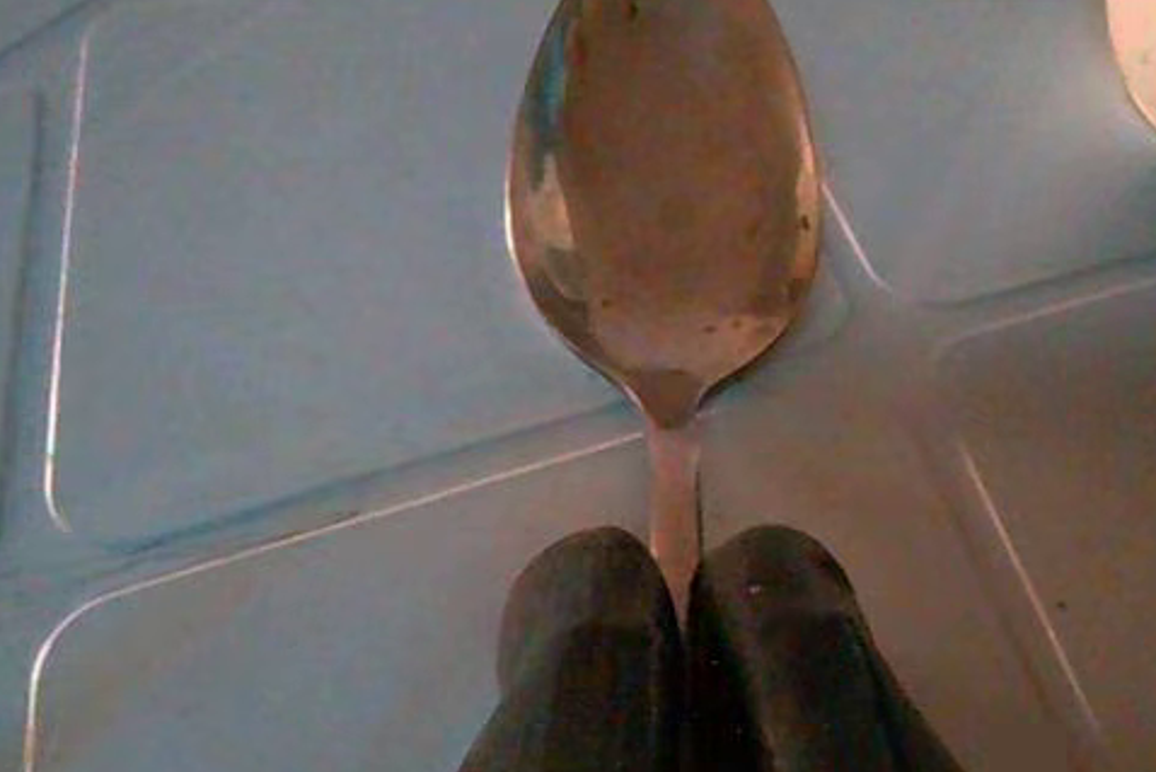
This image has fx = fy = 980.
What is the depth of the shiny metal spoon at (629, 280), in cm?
12.4
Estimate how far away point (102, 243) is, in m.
0.12
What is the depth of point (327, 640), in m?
0.10
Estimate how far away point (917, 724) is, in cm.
6.7
